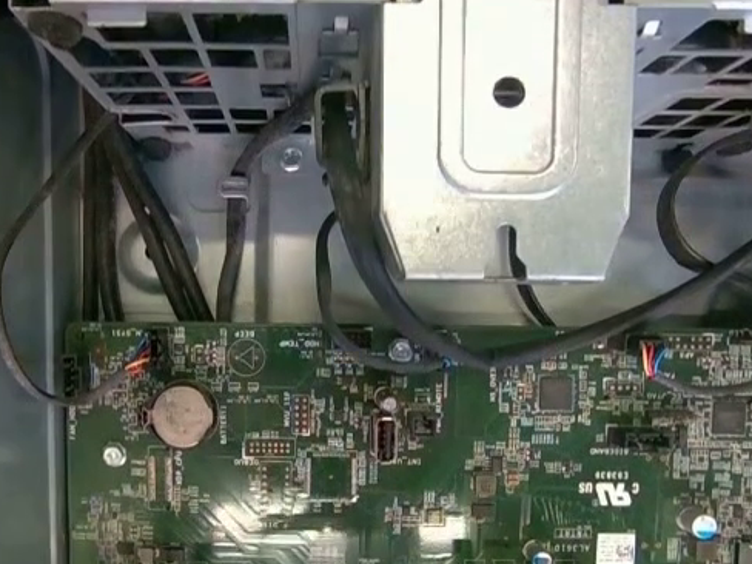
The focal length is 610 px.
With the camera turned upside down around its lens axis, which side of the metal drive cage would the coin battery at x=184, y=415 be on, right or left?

Right.

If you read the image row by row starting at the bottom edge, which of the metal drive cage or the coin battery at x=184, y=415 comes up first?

The coin battery.

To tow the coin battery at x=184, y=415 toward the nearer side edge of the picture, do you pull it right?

No.

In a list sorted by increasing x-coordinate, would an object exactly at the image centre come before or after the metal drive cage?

Before.

